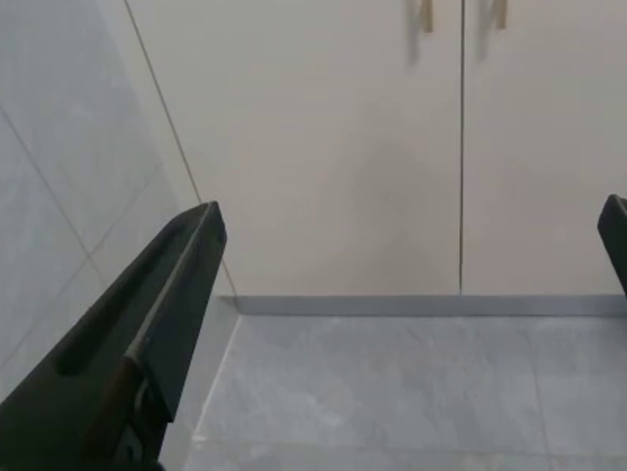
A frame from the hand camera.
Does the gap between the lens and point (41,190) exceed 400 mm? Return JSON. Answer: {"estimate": true}
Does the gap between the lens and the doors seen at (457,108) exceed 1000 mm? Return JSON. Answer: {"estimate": false}
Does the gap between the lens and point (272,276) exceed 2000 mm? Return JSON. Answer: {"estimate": false}
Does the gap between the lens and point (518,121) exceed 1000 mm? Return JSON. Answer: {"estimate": false}
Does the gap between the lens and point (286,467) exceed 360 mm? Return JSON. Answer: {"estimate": true}
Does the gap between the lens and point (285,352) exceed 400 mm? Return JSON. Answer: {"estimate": true}
